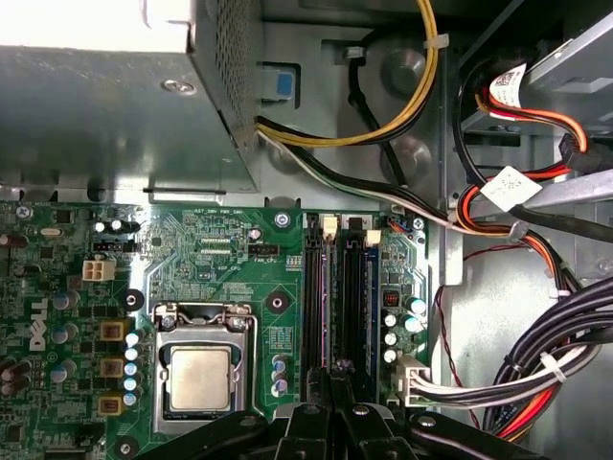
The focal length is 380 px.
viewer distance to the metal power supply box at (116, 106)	0.08 m
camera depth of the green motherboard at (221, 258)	0.20 m
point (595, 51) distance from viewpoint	0.13 m
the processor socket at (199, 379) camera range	0.19 m
